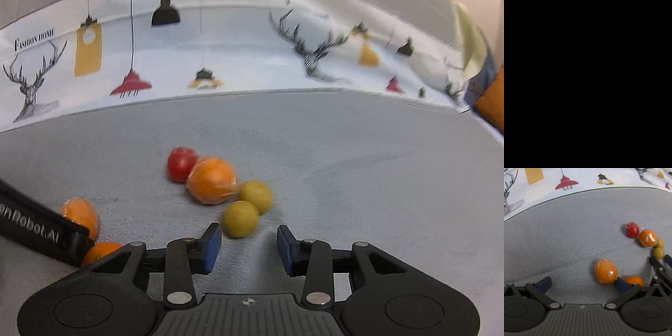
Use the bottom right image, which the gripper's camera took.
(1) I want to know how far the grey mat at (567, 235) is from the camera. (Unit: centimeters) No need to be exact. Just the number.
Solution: 19
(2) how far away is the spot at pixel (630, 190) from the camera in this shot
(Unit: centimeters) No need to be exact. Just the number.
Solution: 26
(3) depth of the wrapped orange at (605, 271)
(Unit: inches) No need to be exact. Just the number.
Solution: 5
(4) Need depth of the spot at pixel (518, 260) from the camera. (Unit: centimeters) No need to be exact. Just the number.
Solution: 16
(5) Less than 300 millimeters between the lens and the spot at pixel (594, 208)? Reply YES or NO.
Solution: YES.
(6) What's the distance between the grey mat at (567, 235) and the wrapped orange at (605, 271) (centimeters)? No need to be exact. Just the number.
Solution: 10
